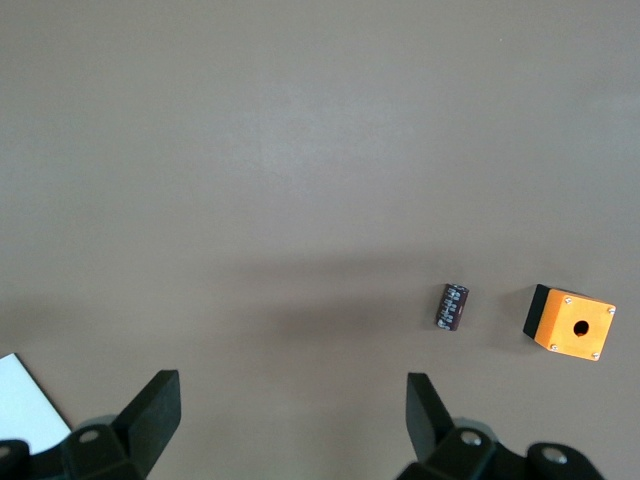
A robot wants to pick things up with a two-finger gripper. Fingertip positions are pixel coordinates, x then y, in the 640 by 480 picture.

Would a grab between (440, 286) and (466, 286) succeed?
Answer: Yes

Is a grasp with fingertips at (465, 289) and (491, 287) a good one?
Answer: No

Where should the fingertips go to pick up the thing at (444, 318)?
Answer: [[434, 301], [465, 308]]

